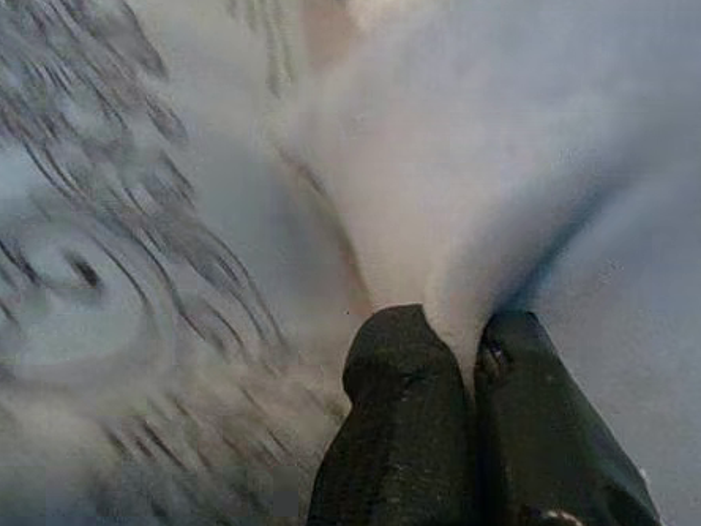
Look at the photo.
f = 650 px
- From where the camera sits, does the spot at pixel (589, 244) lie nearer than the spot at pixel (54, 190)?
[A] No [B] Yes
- B
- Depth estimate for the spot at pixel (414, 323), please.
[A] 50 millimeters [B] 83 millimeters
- B
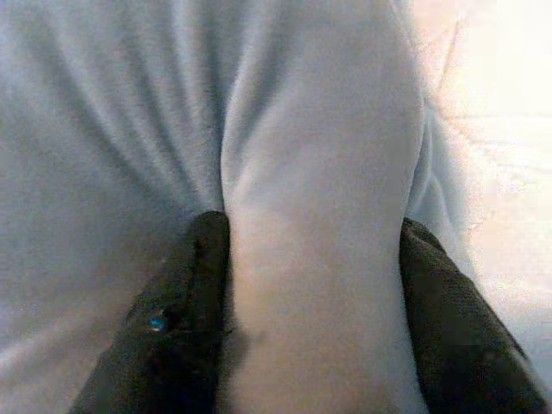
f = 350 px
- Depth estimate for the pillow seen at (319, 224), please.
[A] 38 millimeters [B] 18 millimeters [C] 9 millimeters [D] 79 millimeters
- D
